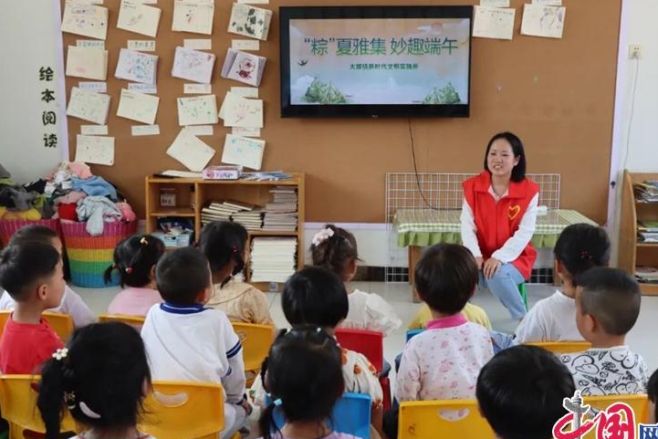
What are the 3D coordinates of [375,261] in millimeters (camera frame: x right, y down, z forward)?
(334, 301, 4680)

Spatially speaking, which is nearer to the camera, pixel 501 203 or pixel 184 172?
pixel 501 203

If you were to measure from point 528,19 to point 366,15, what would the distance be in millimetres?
1083

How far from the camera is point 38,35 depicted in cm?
461

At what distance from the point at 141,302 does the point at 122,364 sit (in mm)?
1121

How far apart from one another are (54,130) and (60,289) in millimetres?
3037

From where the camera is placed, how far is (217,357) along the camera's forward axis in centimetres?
181

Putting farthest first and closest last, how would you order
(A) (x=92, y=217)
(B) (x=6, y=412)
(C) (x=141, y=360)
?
(A) (x=92, y=217) > (B) (x=6, y=412) > (C) (x=141, y=360)

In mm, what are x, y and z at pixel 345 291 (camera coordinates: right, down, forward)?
(45, 198, 1793)

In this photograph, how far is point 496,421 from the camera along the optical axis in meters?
1.21

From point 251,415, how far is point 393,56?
2.86m

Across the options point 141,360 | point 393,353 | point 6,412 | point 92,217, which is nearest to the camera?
point 141,360

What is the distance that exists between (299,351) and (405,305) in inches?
116

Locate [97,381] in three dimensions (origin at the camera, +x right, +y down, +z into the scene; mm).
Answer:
(-436, 305, 1226)

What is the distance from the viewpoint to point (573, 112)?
4457mm

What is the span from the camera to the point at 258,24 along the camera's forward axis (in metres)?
4.42

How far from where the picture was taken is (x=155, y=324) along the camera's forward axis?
1.82 meters

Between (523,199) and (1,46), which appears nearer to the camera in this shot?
(523,199)

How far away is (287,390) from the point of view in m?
1.23

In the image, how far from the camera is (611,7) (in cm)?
433

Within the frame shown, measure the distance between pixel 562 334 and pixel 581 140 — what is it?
105 inches

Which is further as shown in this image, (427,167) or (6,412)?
(427,167)

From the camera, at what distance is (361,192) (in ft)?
15.2
